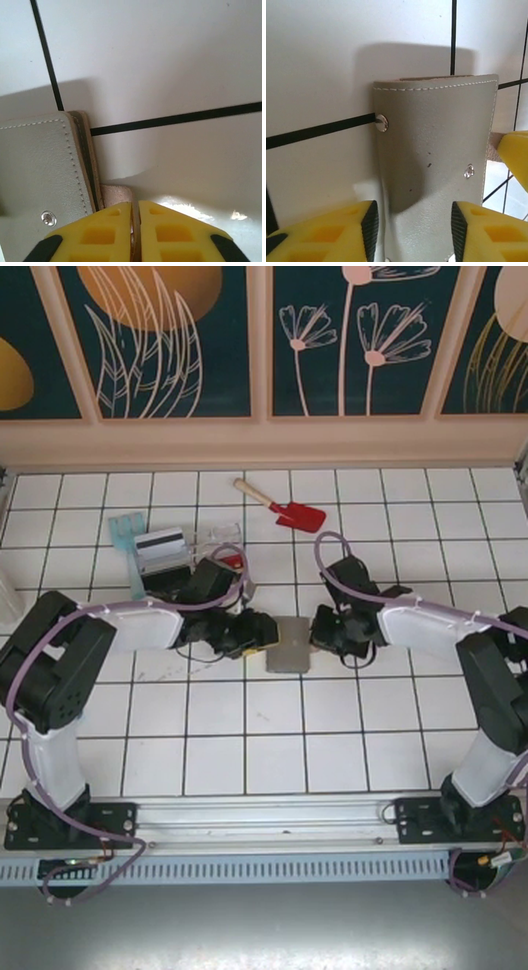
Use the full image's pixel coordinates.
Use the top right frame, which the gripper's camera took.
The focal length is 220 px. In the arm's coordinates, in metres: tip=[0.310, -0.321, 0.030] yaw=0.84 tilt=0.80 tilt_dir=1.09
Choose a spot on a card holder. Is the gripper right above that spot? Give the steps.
Card holder: at (435, 164)
Going straight down, the gripper lands at: (410, 207)
Error right in the picture ≈ 0.013 m
Error up in the picture ≈ 0.018 m
Picture right, in the arm's axes = (cos(yaw), sin(yaw)) = (cos(0.84), sin(0.84)) = (0.667, 0.745)
Picture up, in the arm's axes = (-sin(yaw), cos(yaw)) = (-0.745, 0.667)
Move = error right · picture right + error up · picture up = 0.013 · (0.667, 0.745) + 0.018 · (-0.745, 0.667) = (-0.005, 0.022) m
Goal = tip + move = (0.310, -0.321) + (-0.005, 0.022) = (0.305, -0.299) m
Distance to move = √((-0.005)² + 0.022²) = 0.023 m
Lined up (within 0.02 m)? 0.023 ≥ 0.02, so no
